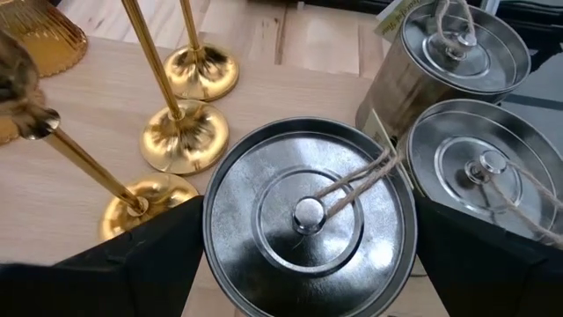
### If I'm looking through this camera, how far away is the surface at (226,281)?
3.6 inches

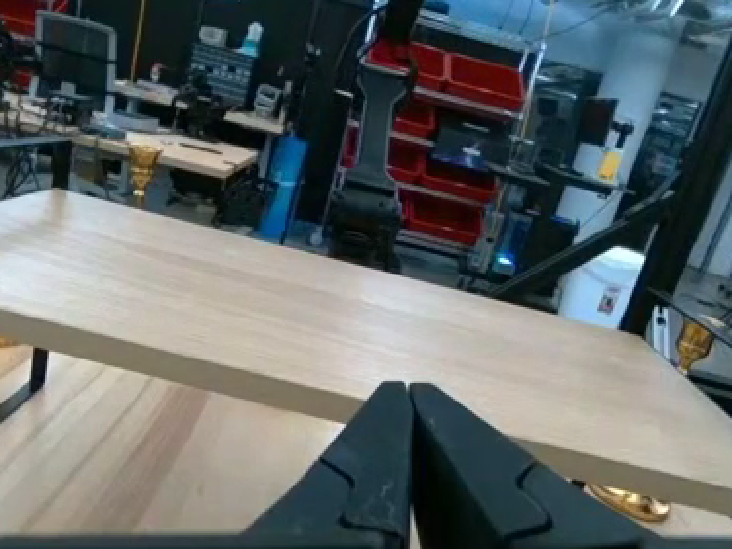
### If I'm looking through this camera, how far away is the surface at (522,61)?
157.5 inches

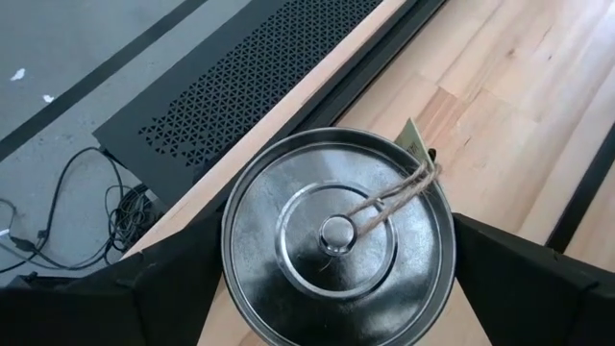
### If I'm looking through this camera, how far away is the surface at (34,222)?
40.0 inches

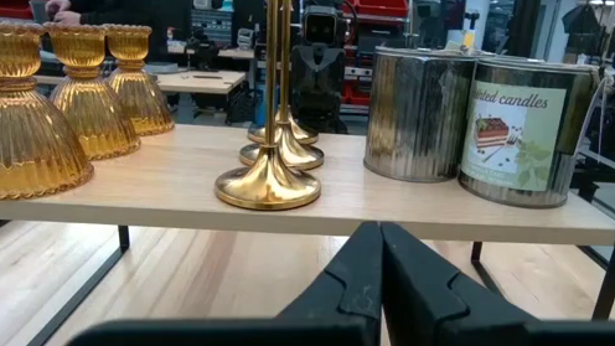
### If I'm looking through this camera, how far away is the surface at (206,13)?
181.9 inches

